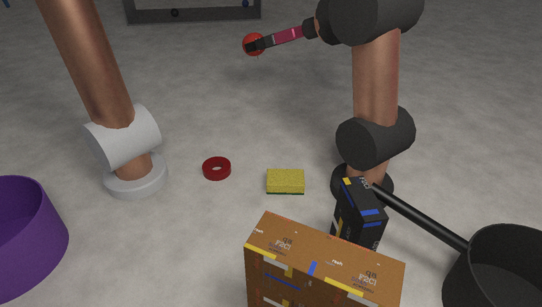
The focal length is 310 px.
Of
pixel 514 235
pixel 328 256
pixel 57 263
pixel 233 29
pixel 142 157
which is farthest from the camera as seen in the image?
pixel 233 29

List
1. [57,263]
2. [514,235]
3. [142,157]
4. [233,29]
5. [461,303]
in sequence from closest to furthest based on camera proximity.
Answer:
[461,303], [514,235], [57,263], [142,157], [233,29]

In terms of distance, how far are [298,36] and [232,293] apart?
571 mm

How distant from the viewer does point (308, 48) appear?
1.400 metres

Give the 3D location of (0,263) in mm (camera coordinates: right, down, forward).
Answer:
(-410, 168, 468)

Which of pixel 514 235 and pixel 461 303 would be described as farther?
pixel 514 235

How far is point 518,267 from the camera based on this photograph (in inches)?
21.52

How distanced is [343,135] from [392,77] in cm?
14.0

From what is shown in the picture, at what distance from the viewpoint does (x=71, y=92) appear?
1.059 metres

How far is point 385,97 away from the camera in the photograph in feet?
1.782

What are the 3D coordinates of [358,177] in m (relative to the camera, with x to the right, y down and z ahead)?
(0.140, 0.039, 0.495)

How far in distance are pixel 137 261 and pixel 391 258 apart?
453 millimetres

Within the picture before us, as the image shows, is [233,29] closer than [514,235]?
No

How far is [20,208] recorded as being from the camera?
2.049 feet

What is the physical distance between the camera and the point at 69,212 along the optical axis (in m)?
0.657

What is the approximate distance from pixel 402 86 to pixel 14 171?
1205 mm

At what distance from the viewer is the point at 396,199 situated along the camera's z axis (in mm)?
514

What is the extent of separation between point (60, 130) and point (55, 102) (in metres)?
0.187

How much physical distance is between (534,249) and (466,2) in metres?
2.160

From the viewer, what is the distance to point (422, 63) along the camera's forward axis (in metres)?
1.289

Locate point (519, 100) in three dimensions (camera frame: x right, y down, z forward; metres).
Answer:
(0.855, -0.181, 1.056)

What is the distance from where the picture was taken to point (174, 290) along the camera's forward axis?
1.736 ft
